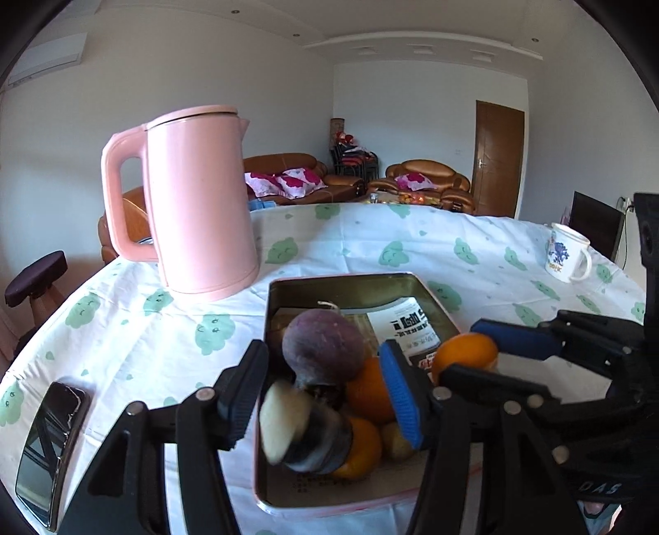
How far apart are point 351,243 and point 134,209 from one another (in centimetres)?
117.0

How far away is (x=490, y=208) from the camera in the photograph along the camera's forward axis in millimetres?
3440

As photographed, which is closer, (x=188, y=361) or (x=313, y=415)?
(x=313, y=415)

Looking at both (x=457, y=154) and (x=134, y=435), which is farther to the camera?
(x=457, y=154)

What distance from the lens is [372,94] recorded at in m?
3.49

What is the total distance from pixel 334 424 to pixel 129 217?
1.40 m

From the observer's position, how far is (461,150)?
325.3 cm

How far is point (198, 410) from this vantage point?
65mm

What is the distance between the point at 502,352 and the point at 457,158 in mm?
4386

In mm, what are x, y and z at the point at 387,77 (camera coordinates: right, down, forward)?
(1136, -3561, 3219)

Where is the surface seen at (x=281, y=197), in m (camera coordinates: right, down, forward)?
(-0.393, -0.808, 2.313)

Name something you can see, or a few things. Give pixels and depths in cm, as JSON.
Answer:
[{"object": "purple fruit", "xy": [322, 346], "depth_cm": 13.7}, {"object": "small oranges", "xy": [366, 394], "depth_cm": 14.2}, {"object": "desk", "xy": [164, 329], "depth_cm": 23.6}]

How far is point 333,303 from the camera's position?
0.26 meters

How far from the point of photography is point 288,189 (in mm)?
2542

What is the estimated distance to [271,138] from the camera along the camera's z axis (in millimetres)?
2977

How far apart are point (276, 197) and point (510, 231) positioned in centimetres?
210.4

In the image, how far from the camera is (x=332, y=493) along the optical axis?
0.358 ft

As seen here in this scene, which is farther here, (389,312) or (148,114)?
(148,114)
